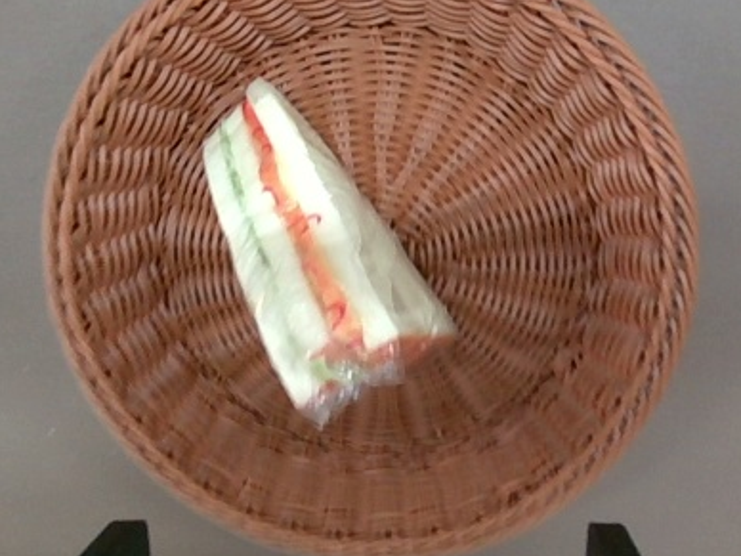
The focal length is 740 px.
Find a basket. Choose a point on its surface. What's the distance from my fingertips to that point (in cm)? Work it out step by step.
Where the fingertips would meet: pixel (374, 534), depth ≈ 16.3 cm
Basket: pixel (577, 172), depth ≈ 36.3 cm
Forward = object depth - fingertip depth = 36.3 - 16.3 = 20.0 cm
Right of the fingertips ≈ 8.5 cm
Down from the fingertips ≈ -11.3 cm
Distance = √(forward² + right² + down²) = √(20.0² + 8.5² + (-11.3)²) = 24.5 cm
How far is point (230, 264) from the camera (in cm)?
36.8
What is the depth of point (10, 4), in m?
0.35
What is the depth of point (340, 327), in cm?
26.4
